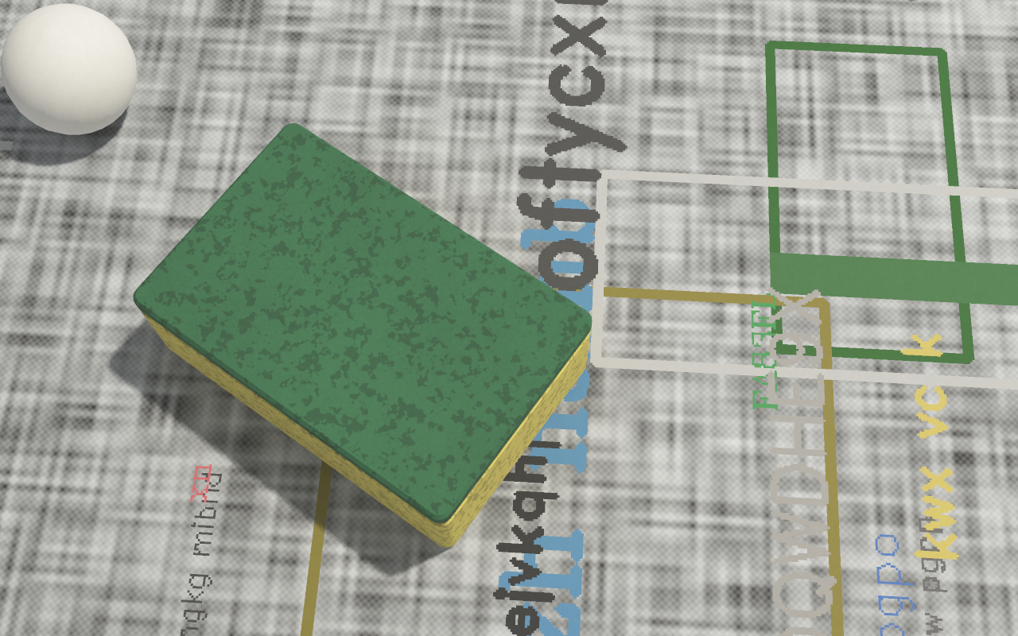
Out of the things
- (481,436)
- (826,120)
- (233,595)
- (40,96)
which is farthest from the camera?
(826,120)

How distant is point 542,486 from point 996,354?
140 mm

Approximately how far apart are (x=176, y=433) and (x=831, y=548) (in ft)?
0.620

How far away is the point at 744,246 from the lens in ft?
1.230

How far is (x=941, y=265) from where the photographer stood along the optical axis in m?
0.372

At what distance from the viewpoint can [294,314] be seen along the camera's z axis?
0.328 meters

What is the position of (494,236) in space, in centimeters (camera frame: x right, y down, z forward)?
(-0.5, -2.5, 37.7)

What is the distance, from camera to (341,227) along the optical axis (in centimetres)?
33.8

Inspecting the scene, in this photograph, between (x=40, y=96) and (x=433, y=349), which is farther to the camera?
(x=40, y=96)

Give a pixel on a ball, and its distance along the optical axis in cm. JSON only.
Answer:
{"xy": [68, 69], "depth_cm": 36.0}

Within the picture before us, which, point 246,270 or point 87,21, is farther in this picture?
point 87,21

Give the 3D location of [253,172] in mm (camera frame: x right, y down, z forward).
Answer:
(-72, -41, 345)

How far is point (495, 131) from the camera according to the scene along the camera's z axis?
0.392 meters

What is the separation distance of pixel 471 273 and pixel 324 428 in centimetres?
5.8

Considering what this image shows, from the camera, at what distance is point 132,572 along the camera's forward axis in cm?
33.9

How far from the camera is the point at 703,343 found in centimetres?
36.3

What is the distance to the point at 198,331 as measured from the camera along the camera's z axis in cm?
32.7

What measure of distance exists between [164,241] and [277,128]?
5.2 cm
